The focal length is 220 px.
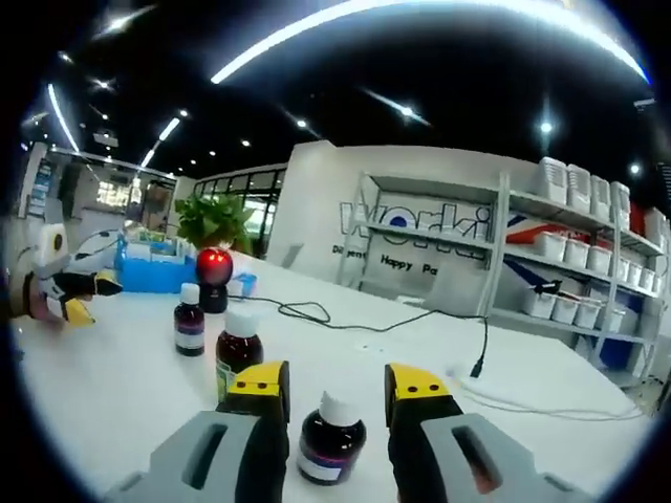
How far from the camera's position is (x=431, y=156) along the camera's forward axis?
250.5 centimetres

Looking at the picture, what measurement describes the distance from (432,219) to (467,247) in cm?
52.8

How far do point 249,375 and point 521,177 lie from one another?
3.04 meters

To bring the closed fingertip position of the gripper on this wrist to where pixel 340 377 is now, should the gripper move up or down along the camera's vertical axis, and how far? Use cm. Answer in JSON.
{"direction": "down", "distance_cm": 12.4}

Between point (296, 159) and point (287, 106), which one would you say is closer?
point (287, 106)

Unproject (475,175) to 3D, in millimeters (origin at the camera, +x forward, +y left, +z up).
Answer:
(2223, -1589, 1003)

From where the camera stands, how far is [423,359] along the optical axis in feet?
1.32

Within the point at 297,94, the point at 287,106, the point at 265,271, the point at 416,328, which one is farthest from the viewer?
the point at 287,106

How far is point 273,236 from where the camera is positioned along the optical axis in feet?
10.95

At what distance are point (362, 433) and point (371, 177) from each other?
99.55 inches

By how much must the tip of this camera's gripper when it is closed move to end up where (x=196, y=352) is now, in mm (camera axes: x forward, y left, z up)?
(112, 217, -76)

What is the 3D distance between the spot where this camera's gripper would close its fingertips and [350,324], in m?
0.46

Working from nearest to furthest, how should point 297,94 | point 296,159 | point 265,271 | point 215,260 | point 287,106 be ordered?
point 215,260 < point 265,271 < point 297,94 < point 287,106 < point 296,159

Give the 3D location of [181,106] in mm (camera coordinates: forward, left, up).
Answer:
(2347, 2783, 2609)

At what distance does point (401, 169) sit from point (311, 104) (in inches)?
61.04

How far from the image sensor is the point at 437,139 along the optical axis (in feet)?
8.19

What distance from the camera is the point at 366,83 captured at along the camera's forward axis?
6.471ft

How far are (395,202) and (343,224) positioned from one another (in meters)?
0.76

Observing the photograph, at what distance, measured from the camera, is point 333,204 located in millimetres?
3048

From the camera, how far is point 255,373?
81 millimetres

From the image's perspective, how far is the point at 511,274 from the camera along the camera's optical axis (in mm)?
1919

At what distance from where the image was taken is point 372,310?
762mm

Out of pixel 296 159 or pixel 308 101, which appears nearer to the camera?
pixel 308 101

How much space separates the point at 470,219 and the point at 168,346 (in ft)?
8.85

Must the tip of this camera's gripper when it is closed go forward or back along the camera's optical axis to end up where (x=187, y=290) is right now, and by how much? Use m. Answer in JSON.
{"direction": "forward", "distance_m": 0.111}

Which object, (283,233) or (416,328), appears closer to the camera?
(416,328)

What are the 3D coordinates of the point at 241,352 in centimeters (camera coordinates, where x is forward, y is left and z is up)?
(16.6, 8.9, -8.2)
